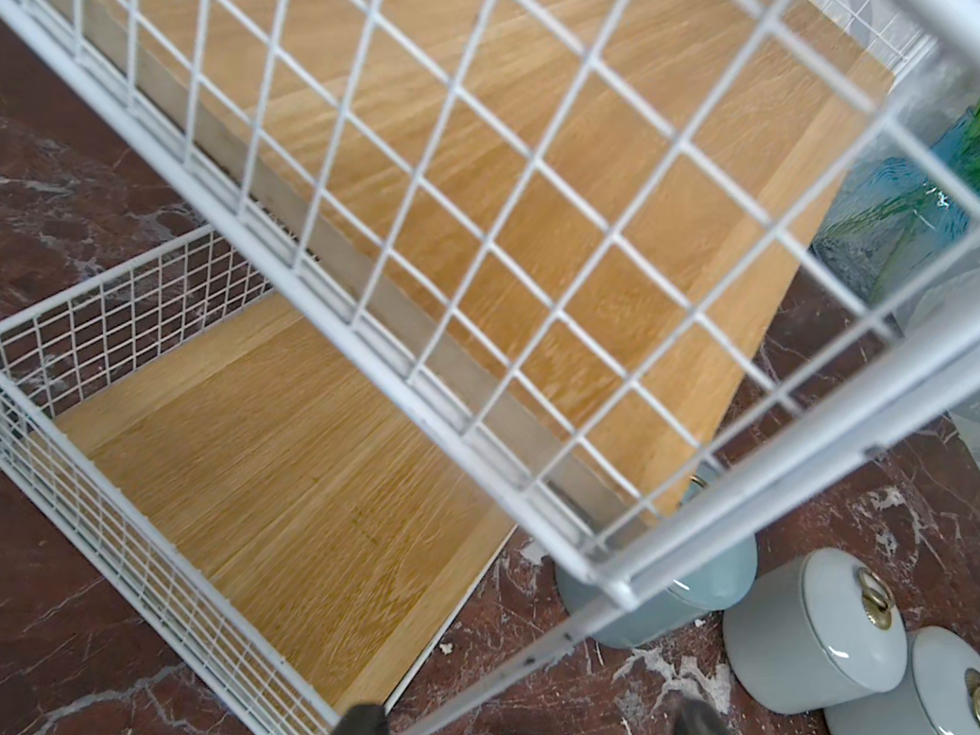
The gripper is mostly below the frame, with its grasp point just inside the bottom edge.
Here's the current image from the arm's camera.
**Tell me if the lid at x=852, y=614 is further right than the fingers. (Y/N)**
Y

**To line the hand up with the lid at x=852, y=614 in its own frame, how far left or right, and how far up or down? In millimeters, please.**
right by 177mm, down by 180mm

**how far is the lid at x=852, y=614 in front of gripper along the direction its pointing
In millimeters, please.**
193mm

